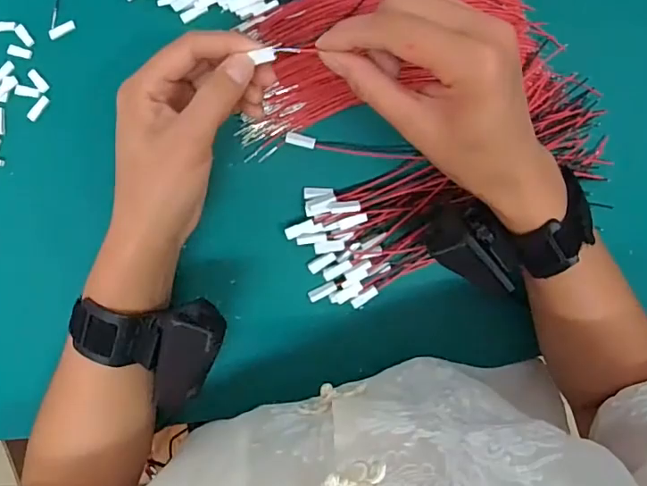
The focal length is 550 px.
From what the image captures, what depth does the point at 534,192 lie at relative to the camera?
268mm

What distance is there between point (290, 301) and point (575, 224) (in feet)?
0.629

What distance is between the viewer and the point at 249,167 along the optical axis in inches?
14.12

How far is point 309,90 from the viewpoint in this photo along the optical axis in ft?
1.142

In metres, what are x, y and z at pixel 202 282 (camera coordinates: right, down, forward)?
(-0.084, 0.027, 0.373)

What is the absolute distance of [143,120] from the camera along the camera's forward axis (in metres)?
0.266

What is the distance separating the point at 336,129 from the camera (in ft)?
1.178

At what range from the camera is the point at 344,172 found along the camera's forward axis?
36.3 cm

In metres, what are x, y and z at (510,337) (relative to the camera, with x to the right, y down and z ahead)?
(0.135, 0.065, 0.372)

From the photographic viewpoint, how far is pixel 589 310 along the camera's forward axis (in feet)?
1.039

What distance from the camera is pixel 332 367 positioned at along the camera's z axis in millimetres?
380

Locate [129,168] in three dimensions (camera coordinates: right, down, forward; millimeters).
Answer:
(-101, -40, 274)

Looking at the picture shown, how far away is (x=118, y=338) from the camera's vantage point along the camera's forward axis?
0.977 feet
